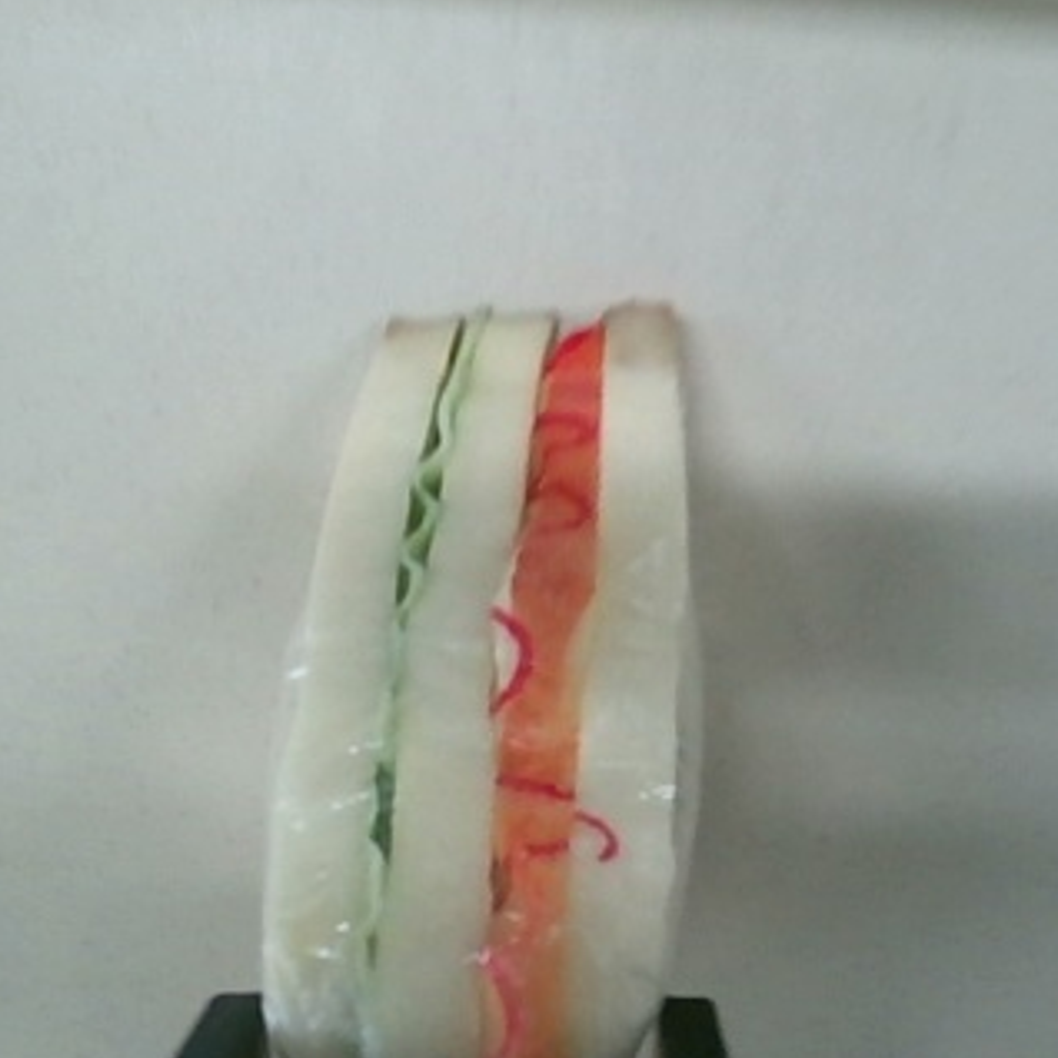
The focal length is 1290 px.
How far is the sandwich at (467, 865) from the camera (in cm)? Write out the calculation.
Real size ≈ 4.8 cm
Edges: (268, 855), (683, 876)
Size in the image = √((683 − 268)² + (876 − 855)²) = 416 px
Depth = focal length × real size ÷ size in the image = 1290 × 4.8 ÷ 416 = 14.9 cm
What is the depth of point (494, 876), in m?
0.146
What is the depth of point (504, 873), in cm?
14.6
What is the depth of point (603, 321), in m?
0.201
